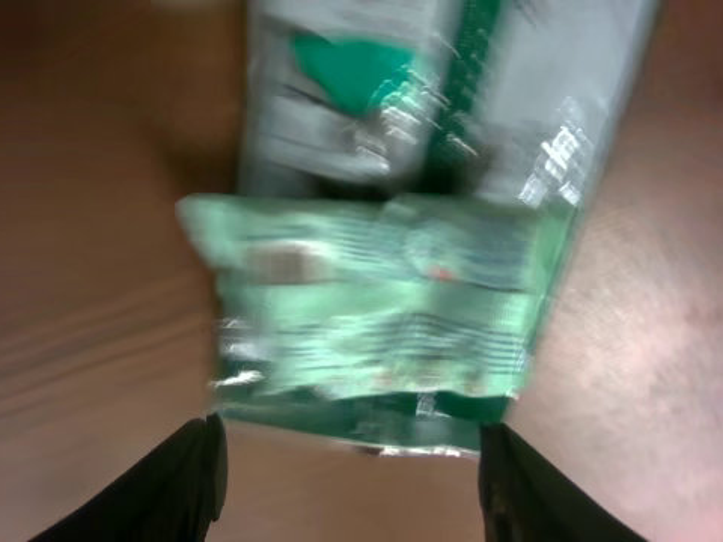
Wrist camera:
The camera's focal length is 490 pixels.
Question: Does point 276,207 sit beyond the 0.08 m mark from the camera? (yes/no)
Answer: yes

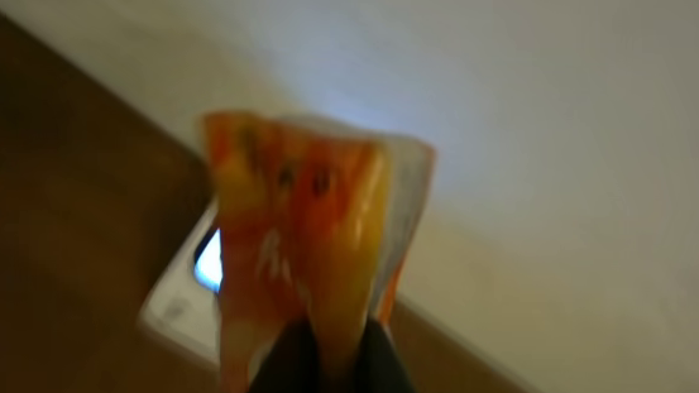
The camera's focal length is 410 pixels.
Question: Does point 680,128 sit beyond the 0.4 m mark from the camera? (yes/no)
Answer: no

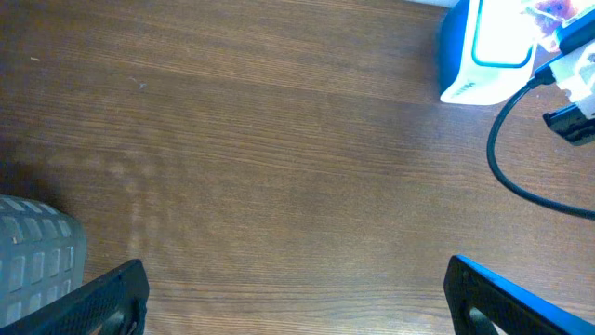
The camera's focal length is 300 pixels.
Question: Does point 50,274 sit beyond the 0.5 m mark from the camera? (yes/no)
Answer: no

